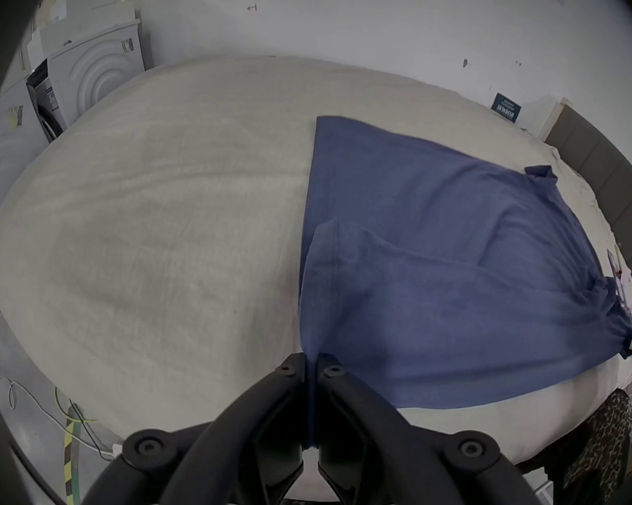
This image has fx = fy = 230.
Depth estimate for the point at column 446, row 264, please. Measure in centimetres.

18.5

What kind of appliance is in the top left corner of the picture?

a front-loading washer or dryer

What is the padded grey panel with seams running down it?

a headboard

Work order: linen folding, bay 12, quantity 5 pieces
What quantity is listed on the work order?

5 pieces

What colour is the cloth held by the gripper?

blue

